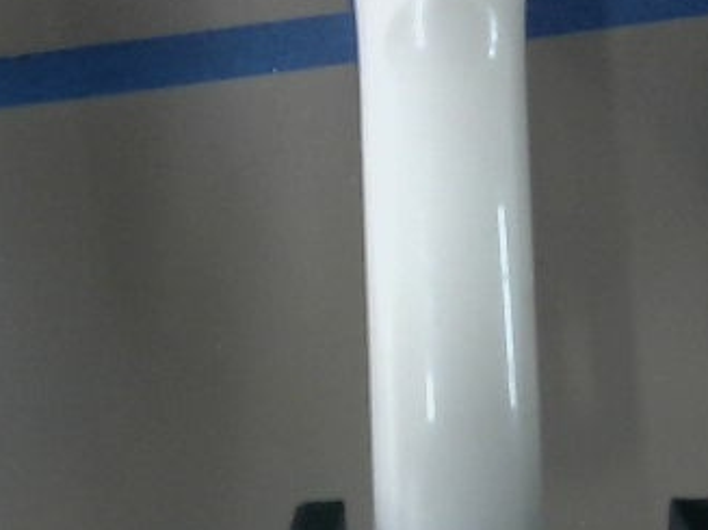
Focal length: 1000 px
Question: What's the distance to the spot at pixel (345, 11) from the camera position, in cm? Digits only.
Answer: 18.8

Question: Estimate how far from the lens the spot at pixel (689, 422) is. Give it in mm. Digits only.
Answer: 223

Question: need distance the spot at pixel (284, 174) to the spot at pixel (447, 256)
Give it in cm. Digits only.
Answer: 8.4

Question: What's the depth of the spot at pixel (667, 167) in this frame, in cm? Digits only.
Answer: 20.0

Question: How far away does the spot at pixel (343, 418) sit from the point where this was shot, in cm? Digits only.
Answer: 22.3

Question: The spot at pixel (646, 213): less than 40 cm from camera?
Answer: Yes.

